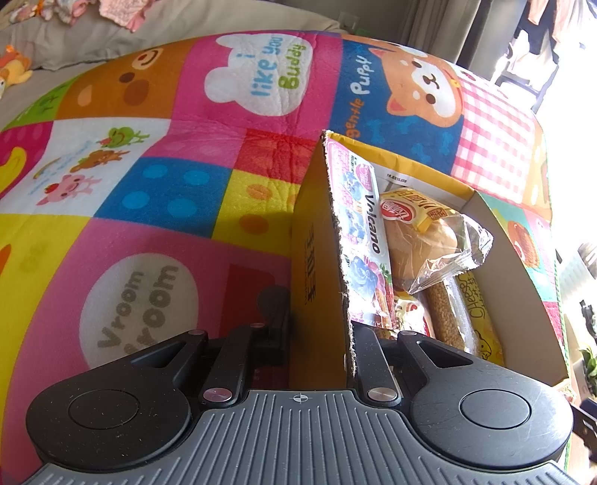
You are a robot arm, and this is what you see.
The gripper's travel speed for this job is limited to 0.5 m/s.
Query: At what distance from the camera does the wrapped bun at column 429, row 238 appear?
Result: About 14.4cm
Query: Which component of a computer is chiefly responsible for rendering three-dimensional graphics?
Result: The graphics processing unit (GPU)
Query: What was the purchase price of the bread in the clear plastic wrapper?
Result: The photo cannot show that.
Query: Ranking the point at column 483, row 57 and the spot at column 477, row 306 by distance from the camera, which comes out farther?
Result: The point at column 483, row 57
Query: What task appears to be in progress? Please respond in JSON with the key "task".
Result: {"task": "packing items into or unpacking items from a cardboard box"}
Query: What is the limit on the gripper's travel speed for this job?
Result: 0.5 m/s
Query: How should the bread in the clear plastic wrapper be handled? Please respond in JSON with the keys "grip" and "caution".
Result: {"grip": "light and gentle", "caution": "avoid squashing the soft bread or tearing the wrapper"}
